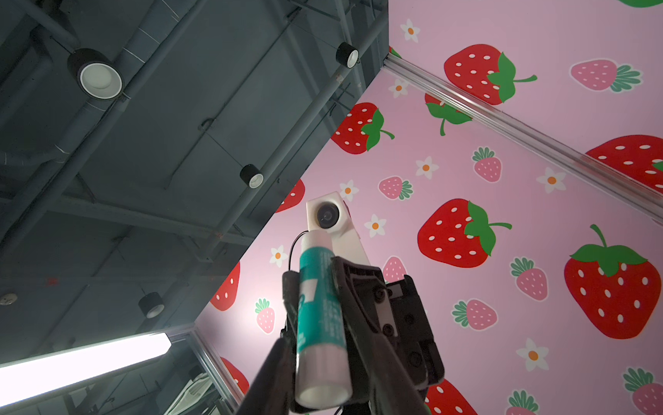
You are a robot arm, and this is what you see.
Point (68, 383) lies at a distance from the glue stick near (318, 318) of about 0.738 m.
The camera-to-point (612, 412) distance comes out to 0.552 m.
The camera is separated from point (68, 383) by 0.527 m.
